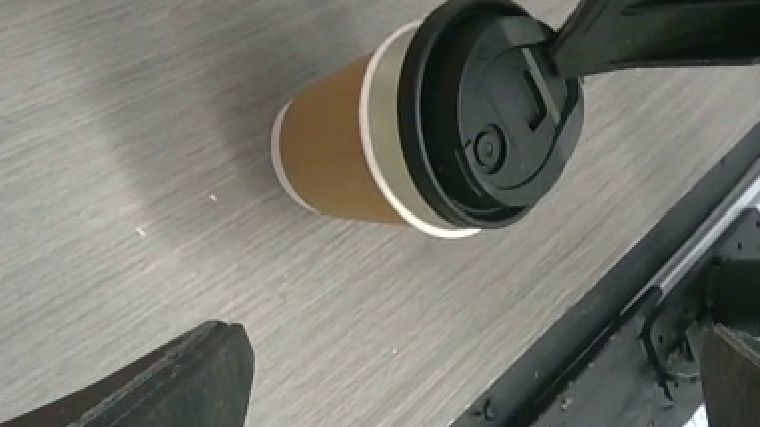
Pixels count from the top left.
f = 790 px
whats the distance to the black lid at [492, 117] from the gripper fingers
a: 3.7 centimeters
b: 1.9 centimeters
c: 14.9 centimeters
d: 7.4 centimeters
-> c
Estimate the straight-line distance from the gripper tips to the brown paper cup at [335, 137].
a: 18.3 centimeters
b: 36.5 centimeters
c: 4.6 centimeters
d: 9.1 centimeters
-> a
